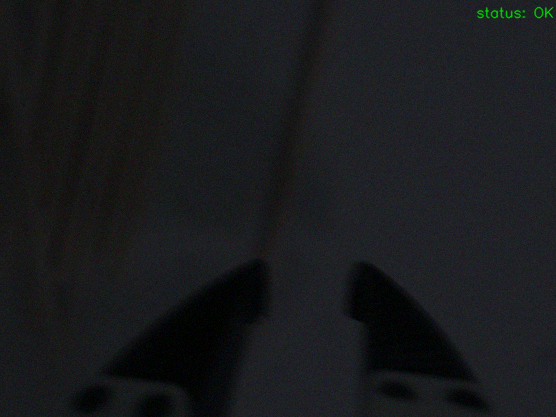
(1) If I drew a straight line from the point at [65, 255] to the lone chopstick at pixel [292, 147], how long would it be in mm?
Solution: 92
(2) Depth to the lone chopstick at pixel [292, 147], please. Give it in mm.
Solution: 144
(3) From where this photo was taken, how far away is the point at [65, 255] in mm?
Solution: 145
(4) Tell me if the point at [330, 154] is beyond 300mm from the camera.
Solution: No
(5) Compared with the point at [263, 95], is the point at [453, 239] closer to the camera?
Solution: No
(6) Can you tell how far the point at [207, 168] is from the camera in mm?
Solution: 146
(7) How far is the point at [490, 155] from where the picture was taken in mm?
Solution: 151
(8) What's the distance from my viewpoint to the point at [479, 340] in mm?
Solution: 190
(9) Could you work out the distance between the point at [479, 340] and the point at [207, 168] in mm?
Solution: 154
